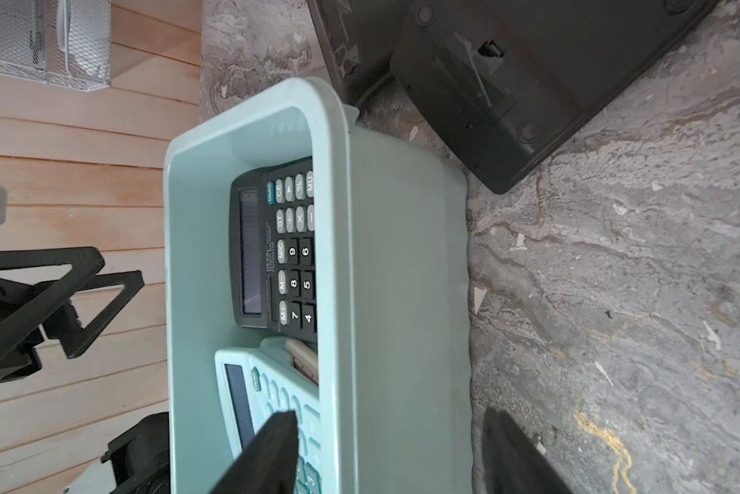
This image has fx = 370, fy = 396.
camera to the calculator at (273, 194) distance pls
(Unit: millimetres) 280 millimetres
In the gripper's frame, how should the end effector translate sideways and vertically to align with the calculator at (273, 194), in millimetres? left by 93 millimetres and down by 21 millimetres
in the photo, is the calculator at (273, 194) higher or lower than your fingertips higher
